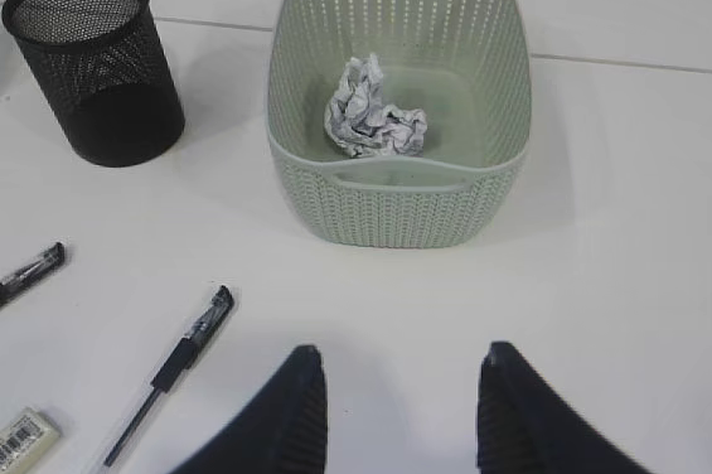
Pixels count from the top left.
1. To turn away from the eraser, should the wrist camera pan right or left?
right
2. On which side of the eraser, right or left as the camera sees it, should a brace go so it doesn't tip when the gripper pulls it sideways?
right
